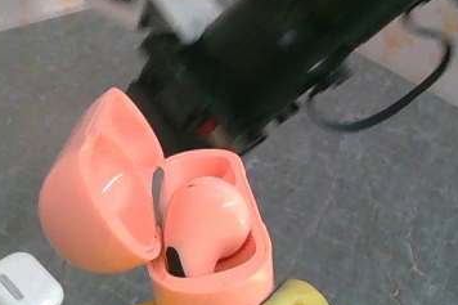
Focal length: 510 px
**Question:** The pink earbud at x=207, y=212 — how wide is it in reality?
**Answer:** 1.4 cm.

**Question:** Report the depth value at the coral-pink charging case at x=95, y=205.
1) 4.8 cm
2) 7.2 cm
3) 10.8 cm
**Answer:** 2) 7.2 cm

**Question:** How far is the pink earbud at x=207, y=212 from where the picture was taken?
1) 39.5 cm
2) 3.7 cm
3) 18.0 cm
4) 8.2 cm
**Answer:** 4) 8.2 cm

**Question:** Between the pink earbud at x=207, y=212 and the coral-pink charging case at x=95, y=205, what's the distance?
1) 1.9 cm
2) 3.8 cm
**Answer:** 1) 1.9 cm

